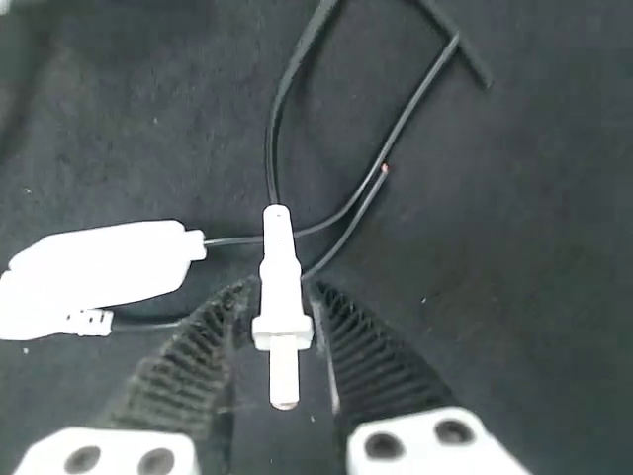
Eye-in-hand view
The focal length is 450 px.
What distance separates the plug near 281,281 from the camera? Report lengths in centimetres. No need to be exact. Around 12 centimetres.
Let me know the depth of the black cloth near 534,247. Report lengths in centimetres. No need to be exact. Somewhere near 19 centimetres.
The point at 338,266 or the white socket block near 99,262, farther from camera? The point at 338,266 is the more distant one.
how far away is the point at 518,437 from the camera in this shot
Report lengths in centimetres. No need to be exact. 20 centimetres.
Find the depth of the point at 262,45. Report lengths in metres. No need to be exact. Approximately 0.16 metres.
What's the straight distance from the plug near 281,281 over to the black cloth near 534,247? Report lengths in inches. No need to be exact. Looks like 5 inches.
